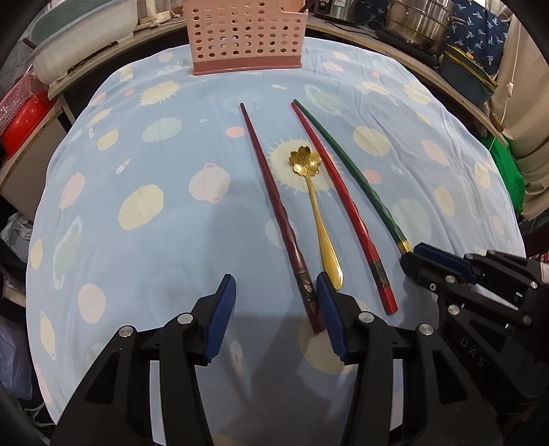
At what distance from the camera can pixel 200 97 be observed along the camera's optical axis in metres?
0.226

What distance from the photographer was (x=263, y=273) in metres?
0.131

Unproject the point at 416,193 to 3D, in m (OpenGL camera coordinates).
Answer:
(0.140, 0.029, -0.174)

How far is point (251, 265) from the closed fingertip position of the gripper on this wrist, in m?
0.017

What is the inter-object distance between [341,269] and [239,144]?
0.463 ft

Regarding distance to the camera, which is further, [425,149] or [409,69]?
[409,69]

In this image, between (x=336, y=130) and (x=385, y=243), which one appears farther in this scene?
(x=336, y=130)

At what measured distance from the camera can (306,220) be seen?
0.153m

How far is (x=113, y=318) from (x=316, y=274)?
14.6 cm

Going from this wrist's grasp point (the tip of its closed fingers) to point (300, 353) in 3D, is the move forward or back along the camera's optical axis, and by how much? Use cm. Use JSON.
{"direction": "back", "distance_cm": 2.2}

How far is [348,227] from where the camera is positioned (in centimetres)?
15.2

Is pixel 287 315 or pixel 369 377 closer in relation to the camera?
pixel 369 377

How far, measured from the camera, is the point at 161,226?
14.3 centimetres

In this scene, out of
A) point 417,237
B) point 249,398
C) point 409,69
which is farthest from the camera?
point 409,69

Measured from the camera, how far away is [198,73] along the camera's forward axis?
0.883 ft

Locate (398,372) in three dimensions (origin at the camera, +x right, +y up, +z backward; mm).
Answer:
(85, -104, -100)

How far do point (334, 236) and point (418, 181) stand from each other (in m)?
0.126

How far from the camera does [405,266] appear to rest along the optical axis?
0.438 ft

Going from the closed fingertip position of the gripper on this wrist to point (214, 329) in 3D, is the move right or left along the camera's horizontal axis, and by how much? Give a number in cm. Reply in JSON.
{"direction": "left", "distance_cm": 2.5}

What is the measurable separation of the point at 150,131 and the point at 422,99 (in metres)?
0.452

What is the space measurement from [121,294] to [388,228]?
0.684 ft

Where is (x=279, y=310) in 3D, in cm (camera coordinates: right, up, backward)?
(0.2, -5.3, -12.1)

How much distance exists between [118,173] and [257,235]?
158 millimetres

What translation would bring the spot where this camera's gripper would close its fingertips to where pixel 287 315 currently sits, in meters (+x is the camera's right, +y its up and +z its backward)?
(0.008, -0.022, 0.011)

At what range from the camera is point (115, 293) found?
4.44 inches

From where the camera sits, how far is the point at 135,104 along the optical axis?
222mm

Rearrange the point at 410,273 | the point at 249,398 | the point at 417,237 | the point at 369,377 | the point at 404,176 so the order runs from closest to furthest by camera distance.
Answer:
the point at 369,377 → the point at 249,398 → the point at 410,273 → the point at 417,237 → the point at 404,176
